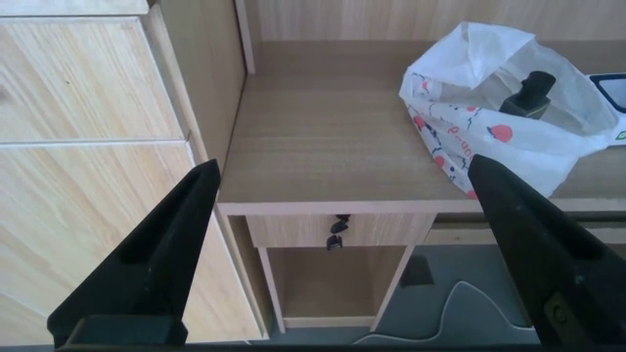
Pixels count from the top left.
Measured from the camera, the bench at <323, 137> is 52 cm away.
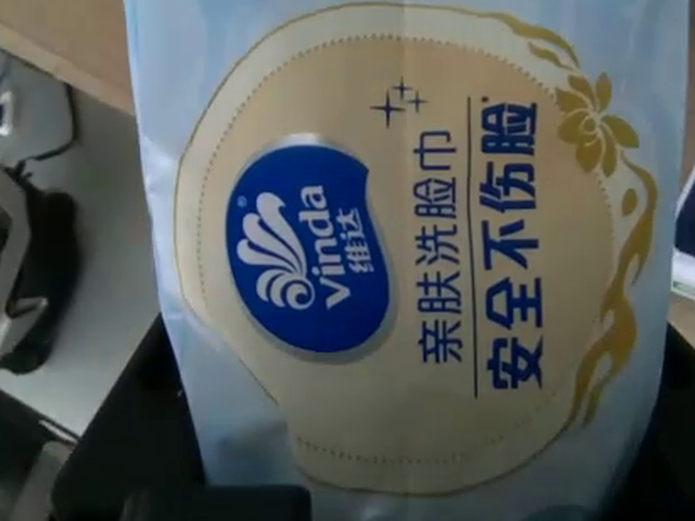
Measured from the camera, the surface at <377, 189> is 6 cm away.
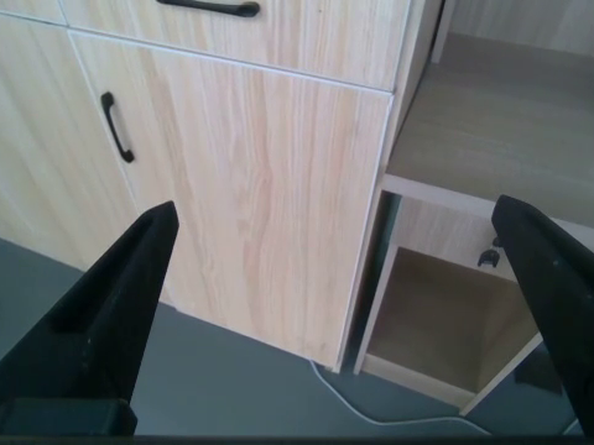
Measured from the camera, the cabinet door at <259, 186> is 65 cm away.
